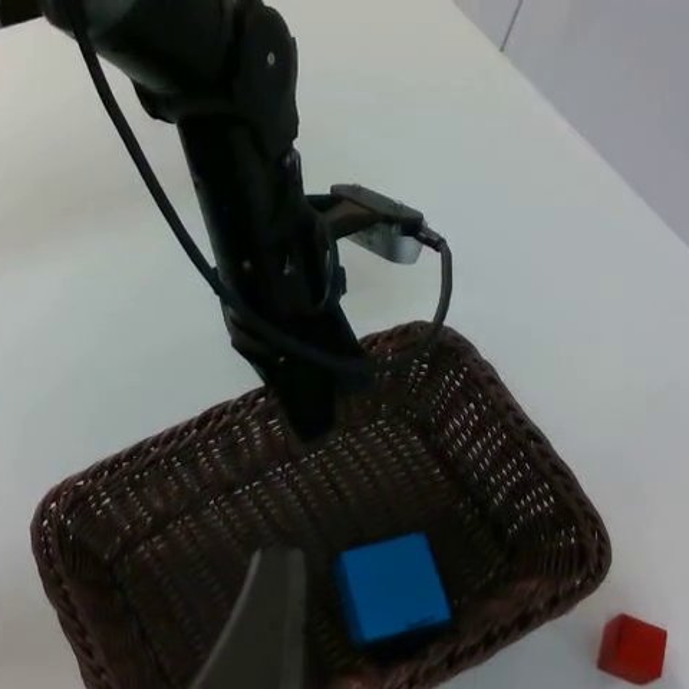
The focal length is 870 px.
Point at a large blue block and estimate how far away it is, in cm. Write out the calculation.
Position in the image: (394, 589)
Edges: (340, 604), (440, 577)
Span in pixels = √((440 − 340)² + (604 − 577)²) = 104 px
Actual span ≈ 6.1 cm
Distance = focal length × actual span ÷ span in pixels = 870 × 6.1 ÷ 104 = 51.0 cm
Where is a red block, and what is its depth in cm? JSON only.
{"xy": [630, 646], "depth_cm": 52.1}
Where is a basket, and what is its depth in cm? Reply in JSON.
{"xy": [71, 507], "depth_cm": 49.8}
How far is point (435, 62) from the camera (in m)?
0.81
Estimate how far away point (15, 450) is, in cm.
57.7
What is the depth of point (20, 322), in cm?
62.6
